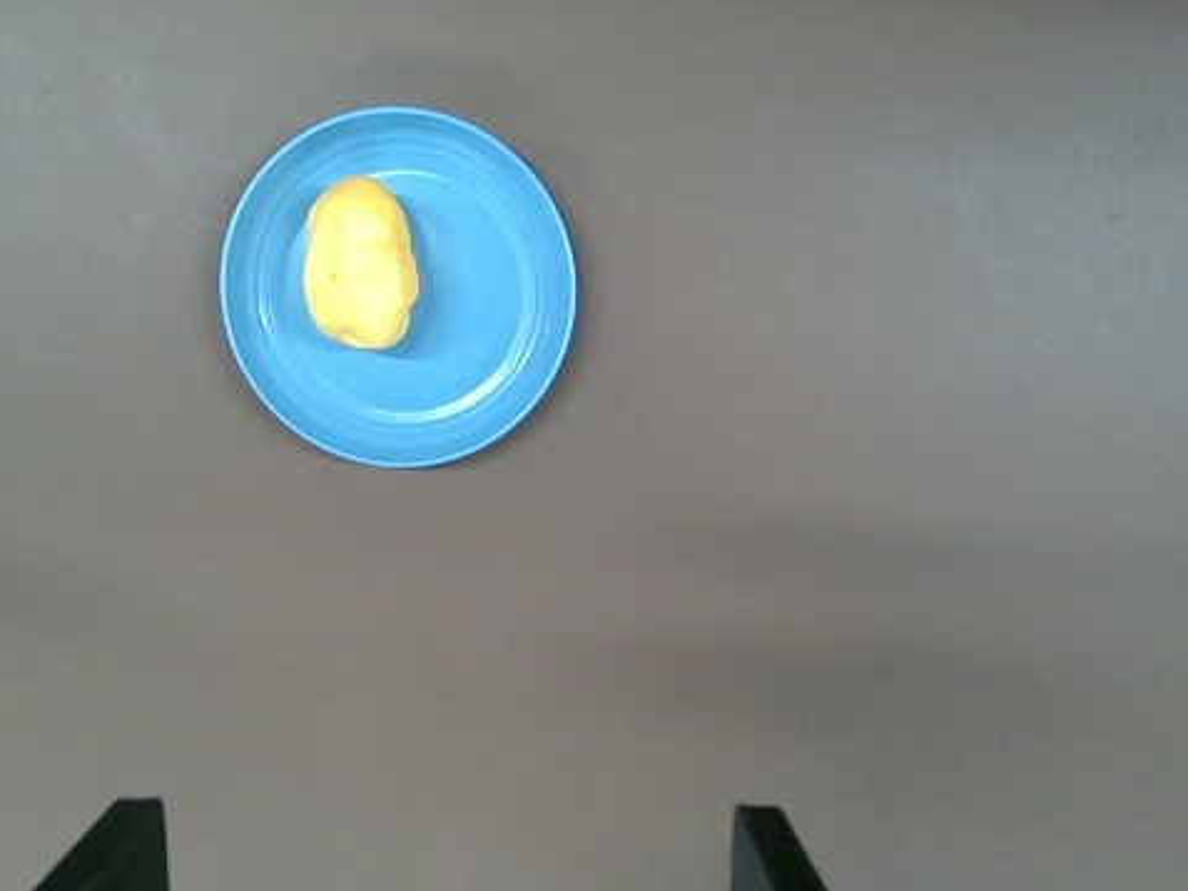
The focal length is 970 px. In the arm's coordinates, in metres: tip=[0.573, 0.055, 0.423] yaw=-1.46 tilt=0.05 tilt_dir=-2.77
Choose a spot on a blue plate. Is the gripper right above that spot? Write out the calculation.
Blue plate: at (429, 399)
Going straight down, the gripper lands at: (487, 458)
Error right in the picture ≈ -0.033 m
Error up in the picture ≈ 0.037 m
Picture right, in the arm's axes = (cos(yaw), sin(yaw)) = (cos(-1.46), sin(-1.46)) = (0.111, -0.994)
Picture up, in the arm's axes = (-sin(yaw), cos(yaw)) = (0.994, 0.111)
Move = error right * picture right + error up * picture up = -0.033 * (0.111, -0.994) + 0.037 * (0.994, 0.111) = (0.033, 0.037) m
Goal = tip + move = (0.573, 0.055) + (0.033, 0.037) = (0.606, 0.092) m
Length of the move = sqrt(0.033^2 + 0.037^2) = 0.050 m
Lined up (within 0.02 m)? 0.050 >= 0.02, so no
